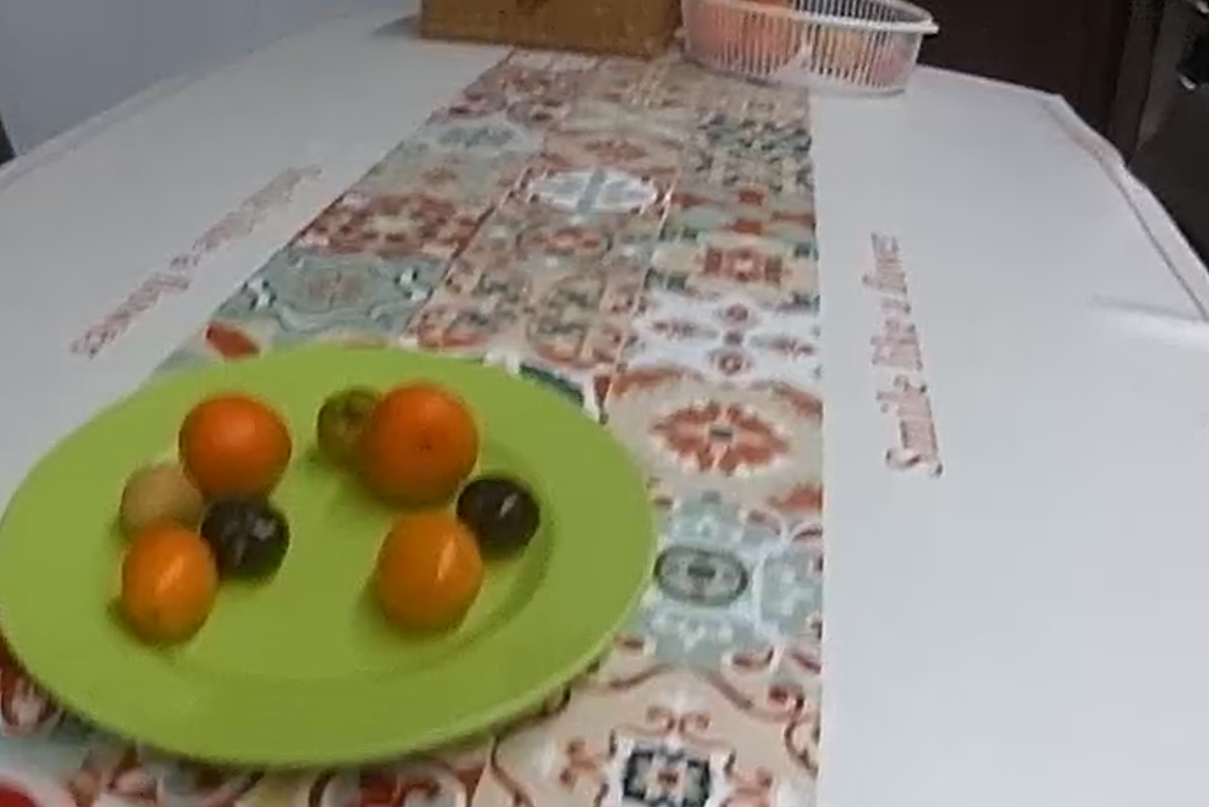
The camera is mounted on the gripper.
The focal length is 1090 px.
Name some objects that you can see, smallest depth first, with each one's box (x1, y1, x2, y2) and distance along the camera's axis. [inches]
- orange fruit: [119, 522, 220, 645], 12.2 in
- orange fruit: [373, 512, 485, 633], 12.5 in
- dark purple fruit: [199, 498, 290, 582], 13.1 in
- dark purple fruit: [455, 475, 541, 559], 13.5 in
- brown round fruit: [118, 461, 206, 536], 13.7 in
- orange fruit: [358, 382, 480, 506], 14.0 in
- orange fruit: [177, 394, 292, 499], 14.1 in

